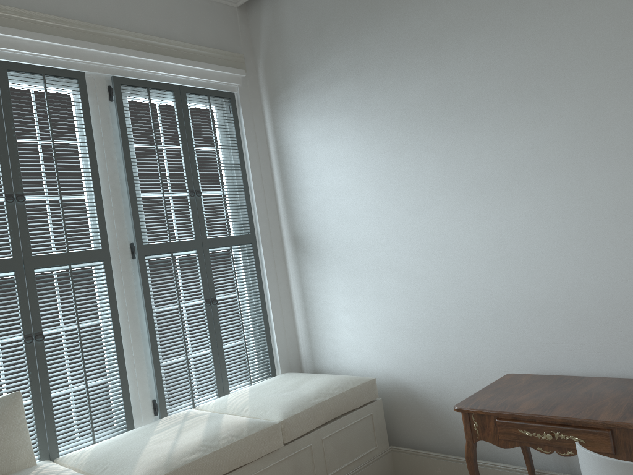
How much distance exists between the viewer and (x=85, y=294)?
9.21ft

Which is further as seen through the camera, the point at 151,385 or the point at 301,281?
the point at 301,281

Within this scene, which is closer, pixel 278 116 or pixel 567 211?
pixel 567 211

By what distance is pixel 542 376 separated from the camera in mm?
2531

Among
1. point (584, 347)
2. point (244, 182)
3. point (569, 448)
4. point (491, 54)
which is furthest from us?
point (244, 182)

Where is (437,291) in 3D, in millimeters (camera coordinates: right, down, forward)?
(665, 298, 3018)

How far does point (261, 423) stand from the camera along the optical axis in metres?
2.58

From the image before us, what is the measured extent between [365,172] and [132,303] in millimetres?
1535

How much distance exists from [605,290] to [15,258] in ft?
8.89

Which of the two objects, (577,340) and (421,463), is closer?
(577,340)

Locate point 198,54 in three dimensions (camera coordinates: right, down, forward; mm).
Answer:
(-761, -1180, 3541)

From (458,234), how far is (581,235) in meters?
0.61

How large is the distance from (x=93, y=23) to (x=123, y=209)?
103 cm

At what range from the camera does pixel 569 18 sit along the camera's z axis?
8.01 ft

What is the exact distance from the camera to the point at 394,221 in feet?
10.4

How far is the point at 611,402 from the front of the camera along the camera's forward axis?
2.04 m

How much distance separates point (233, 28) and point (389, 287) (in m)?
2.09

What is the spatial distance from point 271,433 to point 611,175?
1.91 m

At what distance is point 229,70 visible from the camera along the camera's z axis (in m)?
3.68

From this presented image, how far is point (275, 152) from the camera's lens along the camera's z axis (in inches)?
150

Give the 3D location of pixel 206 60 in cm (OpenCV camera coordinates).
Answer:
(-72, -116, 358)

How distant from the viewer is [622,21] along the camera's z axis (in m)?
2.30

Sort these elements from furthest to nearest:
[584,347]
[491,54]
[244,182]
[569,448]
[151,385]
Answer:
[244,182], [151,385], [491,54], [584,347], [569,448]
